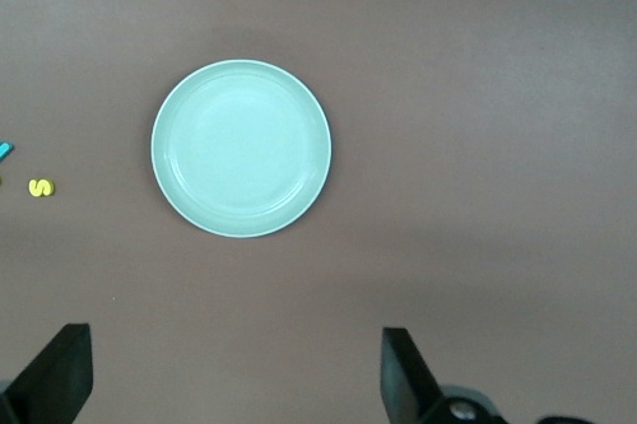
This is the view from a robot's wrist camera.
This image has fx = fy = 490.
How far is the green plate @ x=241, y=148 in front of your fingers, counting only the direction they point in centimeters?
40.9

Which one, up or down in the camera frame, makes the tool point straight at the green plate @ x=241, y=148?
up

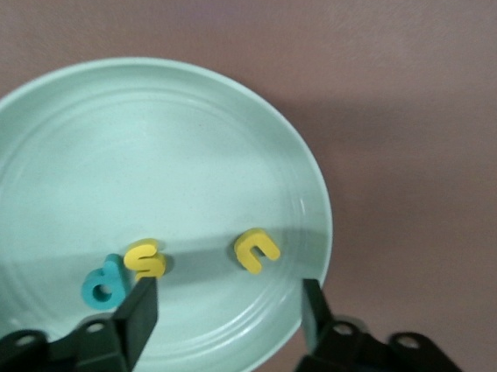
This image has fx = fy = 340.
How far is the green plate @ x=102, y=151 in front of your fingers, counting only the direction they point in centimeters?
2.5

Which one, up or down in the camera frame, makes the tool point straight at the green plate @ x=102, y=151?
up

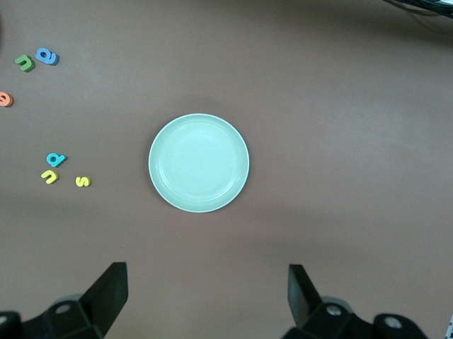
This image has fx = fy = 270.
How far is the green plate @ x=199, y=162 in front of your fingers, counting only the direction they point in centimeters?
40.7

Which one, up or down in the camera frame, makes the tool point straight at the green plate @ x=199, y=162?
up

